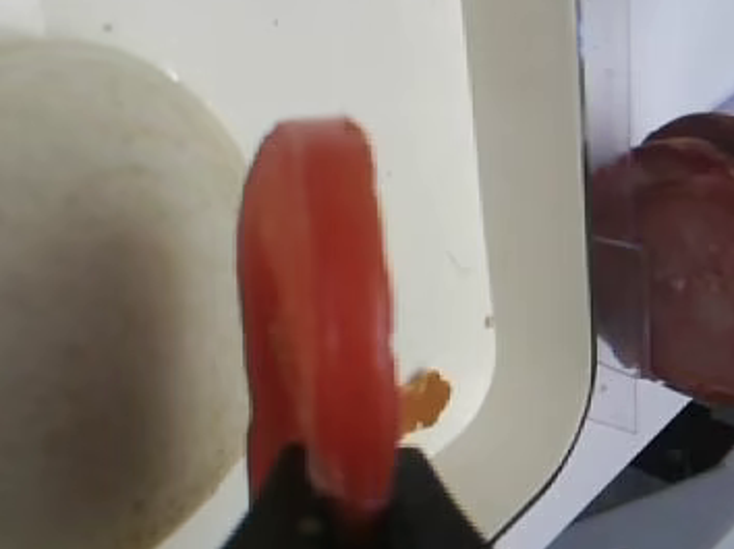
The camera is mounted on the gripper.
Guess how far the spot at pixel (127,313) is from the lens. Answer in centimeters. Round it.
16 cm
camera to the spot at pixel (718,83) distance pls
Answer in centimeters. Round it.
33 cm
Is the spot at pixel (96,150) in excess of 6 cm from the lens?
Yep
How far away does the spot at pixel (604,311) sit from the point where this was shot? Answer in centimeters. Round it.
26 cm
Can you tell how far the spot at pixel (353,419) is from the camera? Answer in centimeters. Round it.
10 cm
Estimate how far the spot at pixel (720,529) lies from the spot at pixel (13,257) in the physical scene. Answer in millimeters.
338 mm
